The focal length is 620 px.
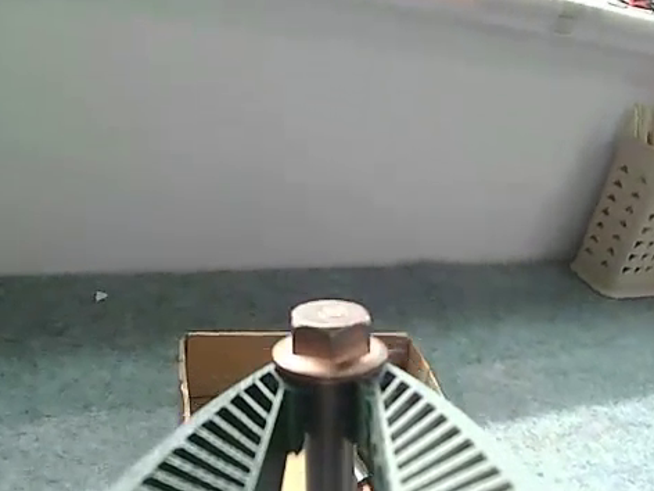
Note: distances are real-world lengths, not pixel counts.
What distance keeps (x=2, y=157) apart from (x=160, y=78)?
0.396ft

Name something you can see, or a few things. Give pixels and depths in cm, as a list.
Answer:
- bolt (331,334): 11.2 cm

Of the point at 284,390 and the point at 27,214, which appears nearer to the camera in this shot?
the point at 284,390

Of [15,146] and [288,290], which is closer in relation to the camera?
[15,146]

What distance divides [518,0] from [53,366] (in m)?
0.433

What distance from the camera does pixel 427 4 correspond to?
0.477 meters

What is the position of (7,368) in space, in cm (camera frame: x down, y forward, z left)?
(7.8, 40.5, 20.3)

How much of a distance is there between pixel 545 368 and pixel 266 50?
1.118 feet

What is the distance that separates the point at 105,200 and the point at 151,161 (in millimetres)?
46

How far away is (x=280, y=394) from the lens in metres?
0.115

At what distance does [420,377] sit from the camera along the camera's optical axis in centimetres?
41.4

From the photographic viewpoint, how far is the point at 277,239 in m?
0.561

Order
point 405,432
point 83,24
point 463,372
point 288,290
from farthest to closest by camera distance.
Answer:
1. point 288,290
2. point 463,372
3. point 83,24
4. point 405,432

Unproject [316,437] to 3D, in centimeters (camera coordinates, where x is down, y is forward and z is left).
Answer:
(3.7, 11.8, 0.2)

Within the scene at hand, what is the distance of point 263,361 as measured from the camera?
1.338ft

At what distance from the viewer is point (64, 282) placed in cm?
49.5

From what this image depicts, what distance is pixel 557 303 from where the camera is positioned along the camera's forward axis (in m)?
0.623

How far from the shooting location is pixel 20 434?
1.185ft
